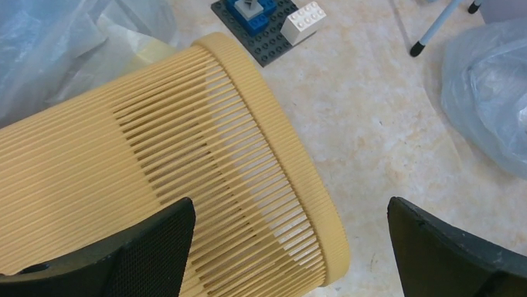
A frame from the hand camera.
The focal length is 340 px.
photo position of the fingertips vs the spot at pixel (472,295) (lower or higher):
Higher
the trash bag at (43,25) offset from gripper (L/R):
Left 21 cm
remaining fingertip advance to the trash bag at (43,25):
19 cm
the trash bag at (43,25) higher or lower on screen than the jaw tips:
Higher
